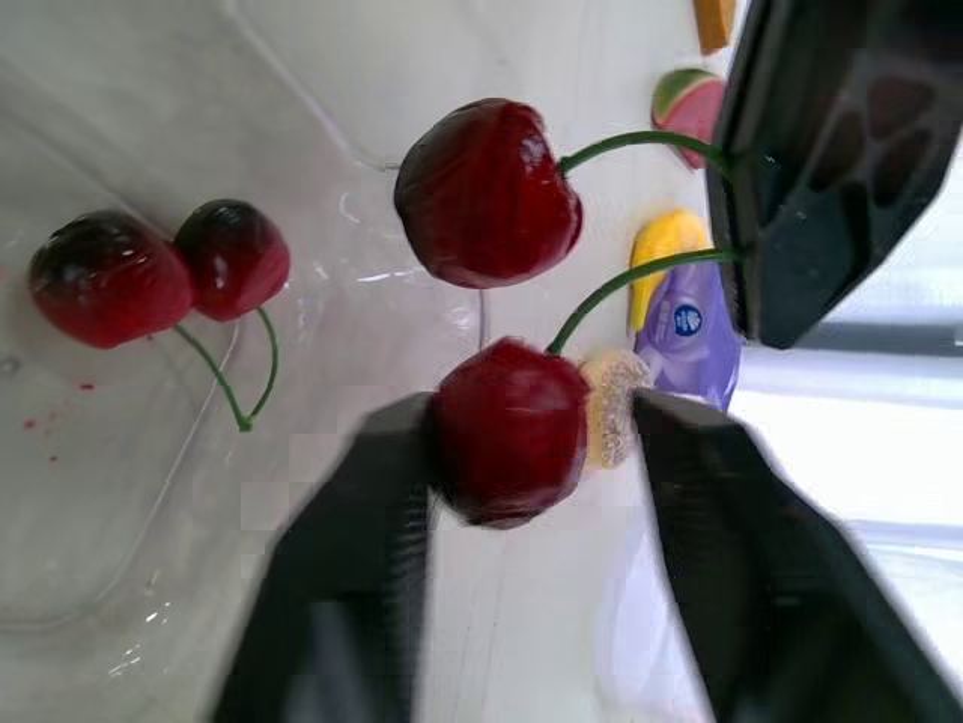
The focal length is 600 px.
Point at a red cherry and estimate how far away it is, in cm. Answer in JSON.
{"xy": [489, 211], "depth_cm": 8.9}
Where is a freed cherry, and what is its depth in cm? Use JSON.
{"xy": [509, 410], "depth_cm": 8.4}
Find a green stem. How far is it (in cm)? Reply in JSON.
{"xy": [713, 154], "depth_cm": 8.7}
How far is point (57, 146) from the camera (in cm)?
13.4
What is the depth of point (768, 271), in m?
0.082
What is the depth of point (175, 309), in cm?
14.2
